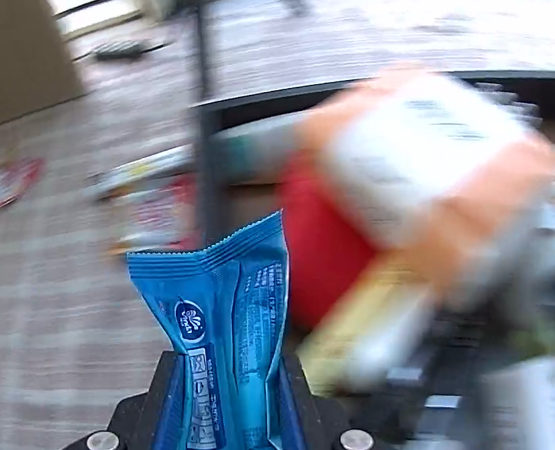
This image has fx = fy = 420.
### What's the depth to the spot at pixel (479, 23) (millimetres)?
382 millimetres.

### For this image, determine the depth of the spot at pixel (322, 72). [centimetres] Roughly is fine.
35 centimetres.

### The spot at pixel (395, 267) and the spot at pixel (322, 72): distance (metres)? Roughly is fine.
0.22 metres.

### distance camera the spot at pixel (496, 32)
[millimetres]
372 millimetres.

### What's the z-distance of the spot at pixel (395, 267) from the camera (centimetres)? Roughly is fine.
20 centimetres.

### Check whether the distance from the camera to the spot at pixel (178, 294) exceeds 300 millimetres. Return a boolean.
False

